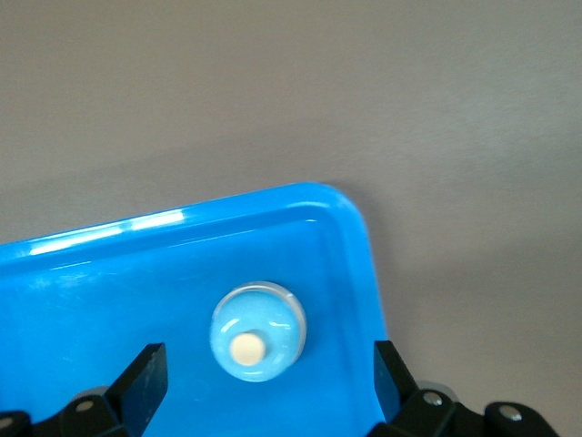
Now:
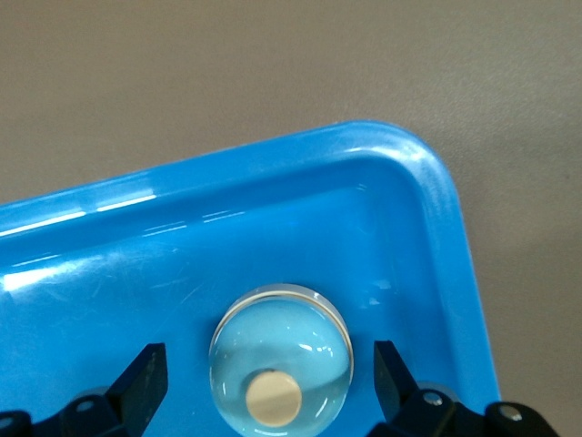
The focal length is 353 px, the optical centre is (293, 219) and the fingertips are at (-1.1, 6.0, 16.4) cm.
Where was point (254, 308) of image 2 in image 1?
[241, 295]
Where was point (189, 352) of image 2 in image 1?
[200, 323]
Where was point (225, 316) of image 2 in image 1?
[224, 299]
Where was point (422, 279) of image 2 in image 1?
[346, 280]
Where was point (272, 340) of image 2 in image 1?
[249, 315]
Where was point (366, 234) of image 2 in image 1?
[317, 250]
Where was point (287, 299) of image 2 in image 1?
[263, 291]
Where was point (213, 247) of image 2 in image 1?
[218, 254]
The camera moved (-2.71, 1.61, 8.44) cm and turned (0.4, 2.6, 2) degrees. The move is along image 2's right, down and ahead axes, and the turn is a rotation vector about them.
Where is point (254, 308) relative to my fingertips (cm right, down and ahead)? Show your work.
In image 1: (241, 295)
Lens distortion: small
Without the rotation = (241, 295) rotated by (-0.4, -2.6, -2) degrees = (227, 300)
Shift in x = 227 - 254 = -27 px
Pixels from centre = 227 - 293 = -66 px
Depth = (focal length * move right - pixels from centre * move ahead) / shift = (353 * (-2.71) - (-66) * 8.44) / (-27) = (-956.63 - (-557.04)) / (-27) = -399.59 / (-27) = 14.8 cm
Right of the camera = (x - centre x) * depth / focal length = (254 - 293) * 14.8 / 353 = -1.6 cm
Down from the camera = (y - centre y) * depth / focal length = (308 - 219) * 14.8 / 353 = 3.7 cm
Offset = (right, down, depth) - fingertips = (-1.6, 3.7, 14.8) - (-1.1, 6.0, 16.4) = (-0.5, -2.3, -1.6) cm
If I closed now, would that point be between the fingertips? no
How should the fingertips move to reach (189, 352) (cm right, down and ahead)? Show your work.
In image 1: (200, 323)
Lens distortion: small
Without the rotation = (200, 323) rotated by (-0.4, -2.6, -2) degrees = (186, 331)
Shift in y = 331 - 352 = -21 px
Pixels from centre = 331 - 219 = 112 px
Depth = (focal length * move down - pixels from centre * move ahead) / shift = (353 * 1.61 - 112 * 8.44) / (-21) = (568.33 - 945.28) / (-21) = -376.95 / (-21) = 17.9 cm
Right of the camera = (x - centre x) * depth / focal length = (189 - 293) * 17.9 / 353 = -5.3 cm
Down from the camera = (y - centre y) * depth / focal length = (352 - 219) * 17.9 / 353 = 6.7 cm
Offset = (right, down, depth) - fingertips = (-5.3, 6.7, 17.9) - (-1.1, 6.0, 16.4) = (-4.2, 0.7, 1.5) cm
If I closed now, would that point be between the fingertips? no
